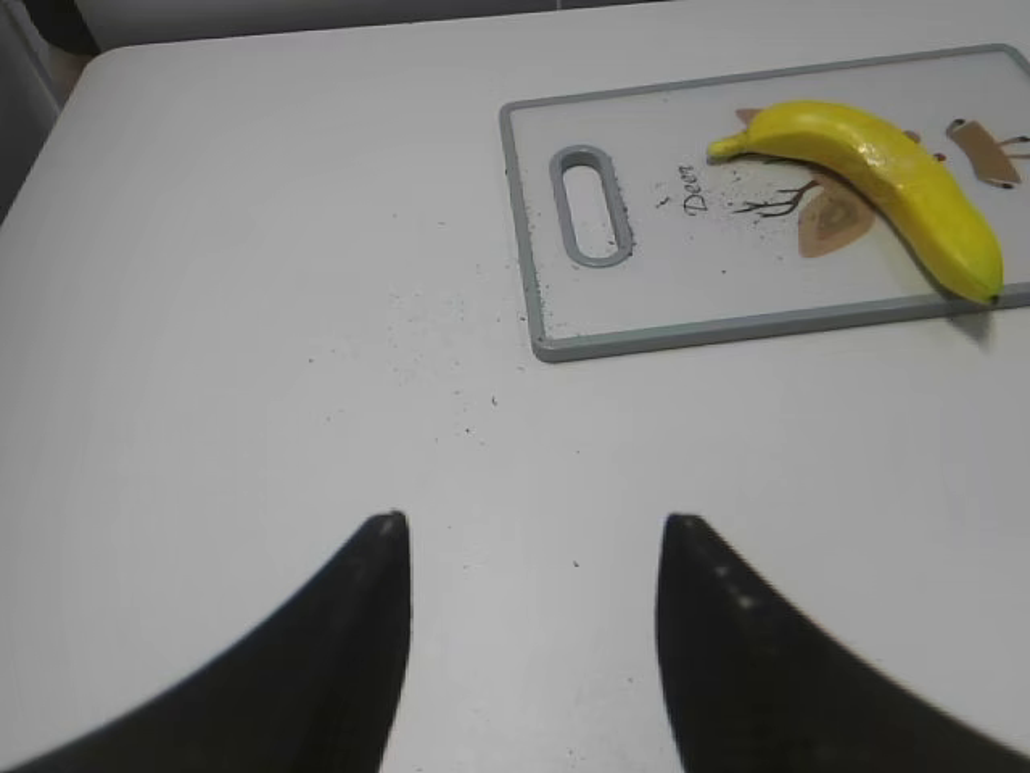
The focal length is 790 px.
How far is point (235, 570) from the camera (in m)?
0.360
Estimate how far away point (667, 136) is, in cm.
52.3
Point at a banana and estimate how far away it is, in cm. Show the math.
Location: (910, 186)
Endpoints: (755, 116), (1000, 251)
Size in pixels = √((1000 − 755)² + (251 − 116)²) = 280 px
Actual size ≈ 16.4 cm
Depth = focal length × actual size / size in pixels = 790 × 16.4 / 280 = 46.3 cm
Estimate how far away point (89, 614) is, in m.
0.352
